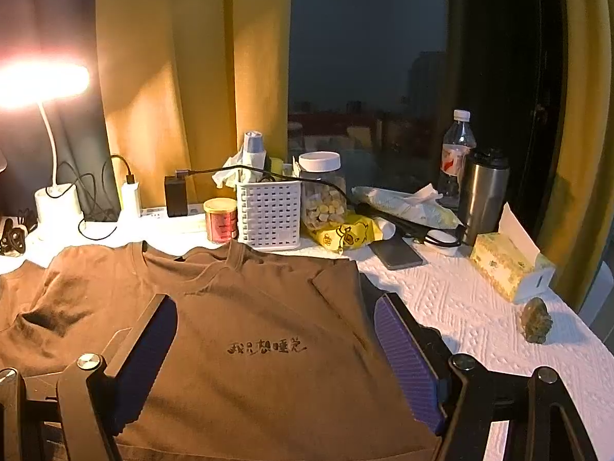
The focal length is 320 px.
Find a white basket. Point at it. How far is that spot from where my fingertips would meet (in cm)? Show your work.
Where the fingertips would meet: at (278, 297), depth ≈ 12.9 cm
White basket: at (267, 205), depth ≈ 46.9 cm
Ahead = object depth - fingertip depth = 46.9 - 12.9 = 34.0 cm
Right of the fingertips ≈ -1.5 cm
Down from the fingertips ≈ -4.3 cm
Distance = √(ahead² + right² + down²) = √(34.0² + (-1.5)² + (-4.3)²) = 34.3 cm
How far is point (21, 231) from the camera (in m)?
0.45
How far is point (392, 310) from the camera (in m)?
0.10
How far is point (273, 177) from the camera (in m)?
0.47
